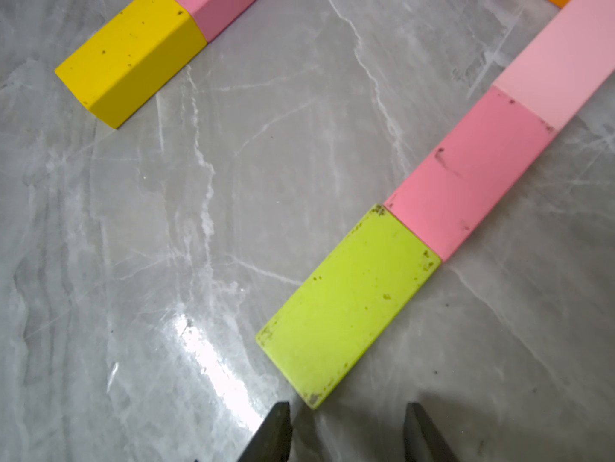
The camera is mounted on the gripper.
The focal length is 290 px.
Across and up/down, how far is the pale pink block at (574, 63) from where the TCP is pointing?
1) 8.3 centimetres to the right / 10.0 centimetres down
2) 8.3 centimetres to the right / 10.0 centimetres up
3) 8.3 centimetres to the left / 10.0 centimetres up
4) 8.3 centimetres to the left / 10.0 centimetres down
2) 8.3 centimetres to the right / 10.0 centimetres up
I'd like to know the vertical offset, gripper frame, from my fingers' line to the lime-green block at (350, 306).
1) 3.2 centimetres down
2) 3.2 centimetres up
2) 3.2 centimetres up
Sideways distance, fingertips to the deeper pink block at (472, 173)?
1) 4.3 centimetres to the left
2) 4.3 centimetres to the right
2) 4.3 centimetres to the right
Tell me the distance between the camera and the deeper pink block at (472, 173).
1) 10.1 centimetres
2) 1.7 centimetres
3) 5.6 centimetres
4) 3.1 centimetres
1) 10.1 centimetres
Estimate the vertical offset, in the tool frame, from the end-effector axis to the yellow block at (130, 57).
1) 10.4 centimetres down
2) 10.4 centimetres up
2) 10.4 centimetres up
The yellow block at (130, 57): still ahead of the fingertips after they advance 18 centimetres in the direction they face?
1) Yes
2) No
2) No
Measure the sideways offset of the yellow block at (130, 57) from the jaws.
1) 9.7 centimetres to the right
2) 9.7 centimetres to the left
2) 9.7 centimetres to the left
